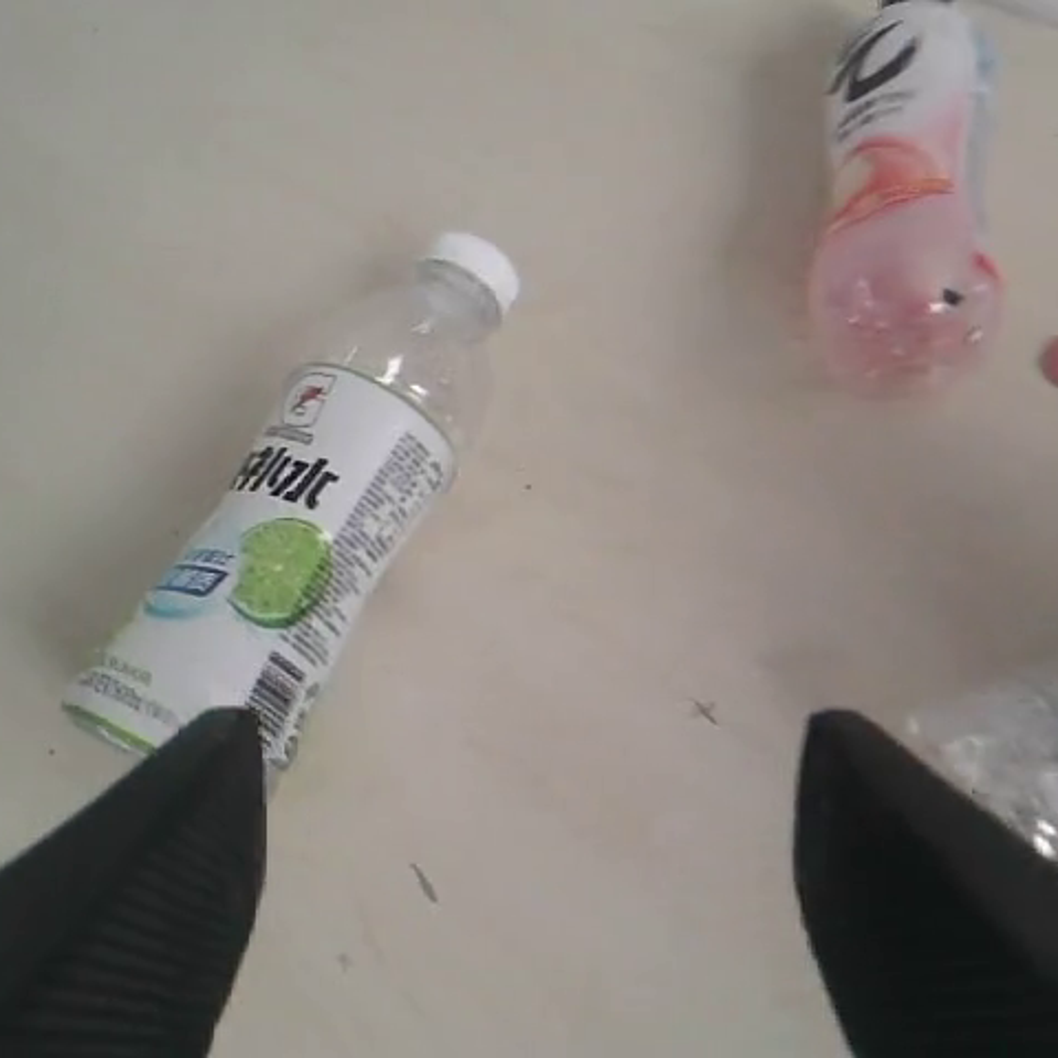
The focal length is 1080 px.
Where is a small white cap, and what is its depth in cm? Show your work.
Pixel: (466, 252)
Endpoints: (440, 238), (517, 293)
Apparent size = sqrt((517 - 440)^2 + (293 - 238)^2) = 95 px
True size: about 3.5 cm
Distance = focal length * true size / apparent size = 1080 * 3.5 / 95 = 39.8 cm
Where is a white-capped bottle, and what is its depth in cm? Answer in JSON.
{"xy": [245, 622], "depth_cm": 32.5}
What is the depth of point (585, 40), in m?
0.536
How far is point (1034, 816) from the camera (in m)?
0.271
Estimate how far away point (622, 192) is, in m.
0.481
